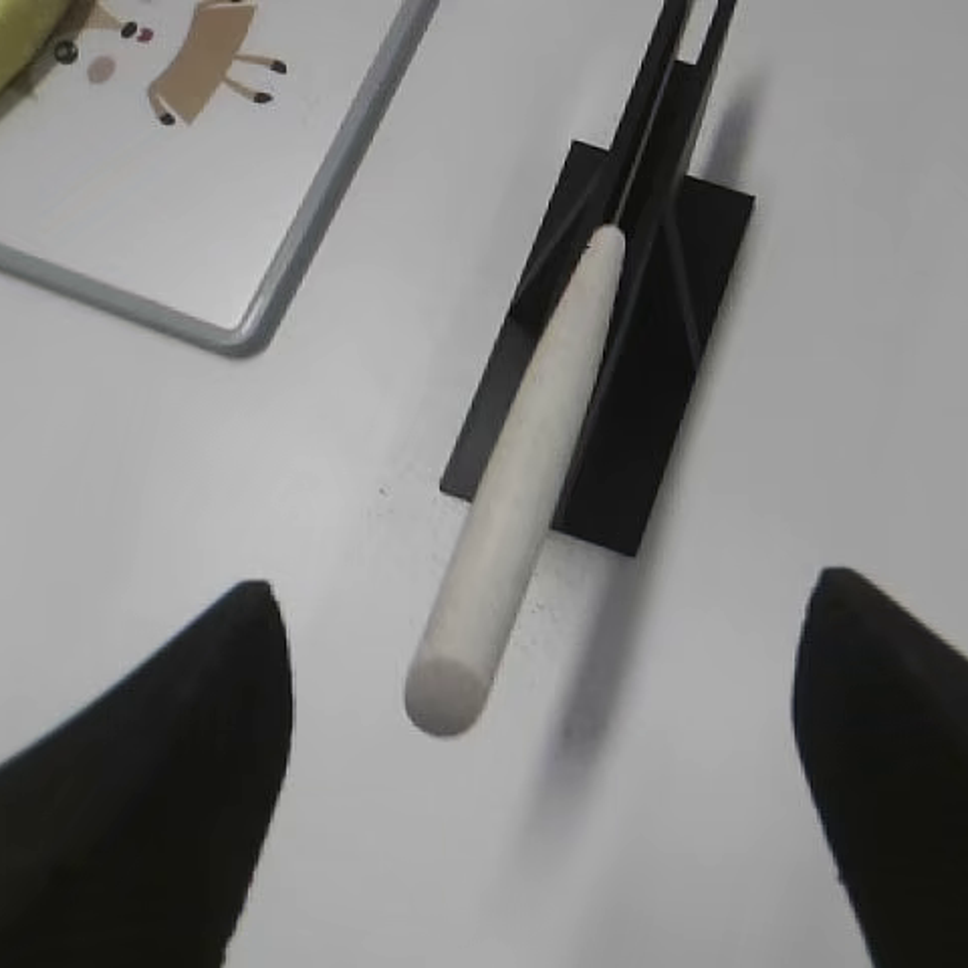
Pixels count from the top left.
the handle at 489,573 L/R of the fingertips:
left
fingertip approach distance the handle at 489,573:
8.7 centimeters
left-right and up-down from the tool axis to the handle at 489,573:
left 1.2 centimeters, down 4.2 centimeters
